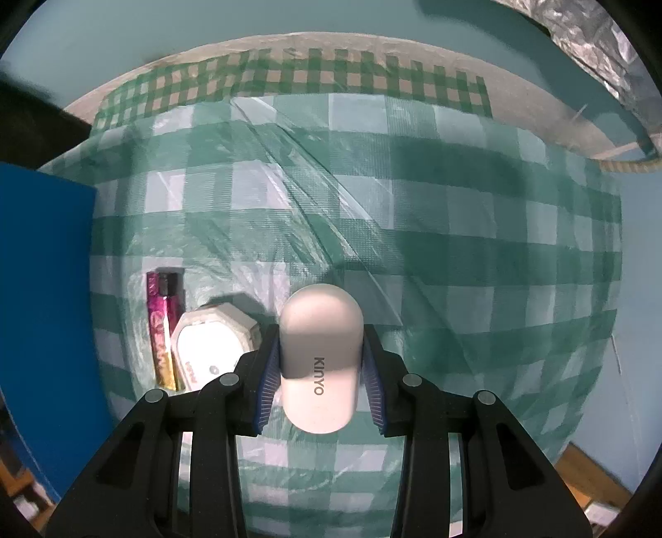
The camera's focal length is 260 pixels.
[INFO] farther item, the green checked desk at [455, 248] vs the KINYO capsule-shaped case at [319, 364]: The green checked desk
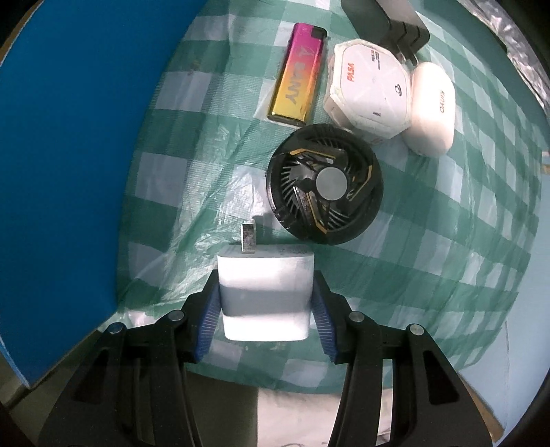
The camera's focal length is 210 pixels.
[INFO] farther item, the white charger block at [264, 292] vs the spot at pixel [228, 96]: The spot at pixel [228, 96]
